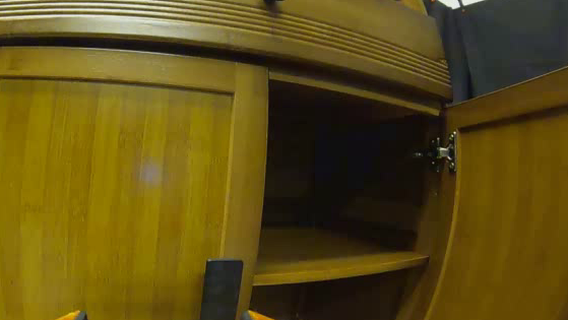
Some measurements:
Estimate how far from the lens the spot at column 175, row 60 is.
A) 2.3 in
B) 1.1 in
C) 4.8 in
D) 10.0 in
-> D
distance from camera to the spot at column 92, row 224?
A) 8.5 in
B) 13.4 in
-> A
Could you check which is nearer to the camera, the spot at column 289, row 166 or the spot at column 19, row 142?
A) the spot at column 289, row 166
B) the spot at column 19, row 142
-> B
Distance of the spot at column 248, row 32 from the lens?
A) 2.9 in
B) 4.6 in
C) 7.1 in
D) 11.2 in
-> D
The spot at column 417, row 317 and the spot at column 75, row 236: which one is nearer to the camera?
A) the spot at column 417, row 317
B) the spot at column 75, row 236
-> B
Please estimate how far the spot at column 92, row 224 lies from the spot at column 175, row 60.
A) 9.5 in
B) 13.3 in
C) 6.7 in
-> C
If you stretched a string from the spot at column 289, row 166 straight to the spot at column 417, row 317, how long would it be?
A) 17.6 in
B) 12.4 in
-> A
